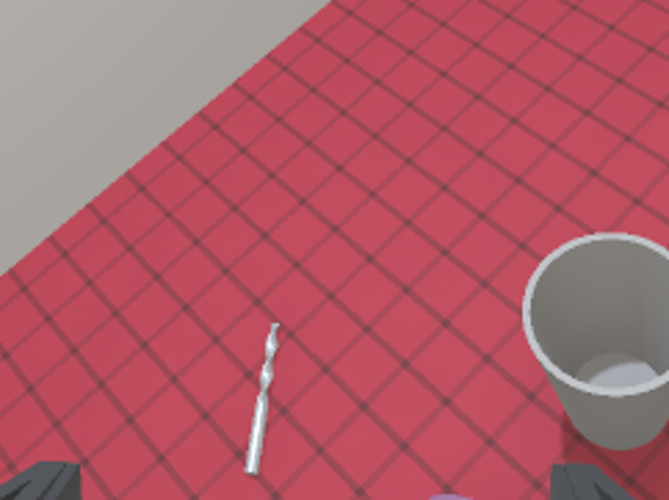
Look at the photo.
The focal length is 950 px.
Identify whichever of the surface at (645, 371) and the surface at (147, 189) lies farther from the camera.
surface at (147, 189)
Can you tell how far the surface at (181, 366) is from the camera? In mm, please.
519
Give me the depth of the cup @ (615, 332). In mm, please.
438
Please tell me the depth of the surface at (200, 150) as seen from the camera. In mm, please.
590
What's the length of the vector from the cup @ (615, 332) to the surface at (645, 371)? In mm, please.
25
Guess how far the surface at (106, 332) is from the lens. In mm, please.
542
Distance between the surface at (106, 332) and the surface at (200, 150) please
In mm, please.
124
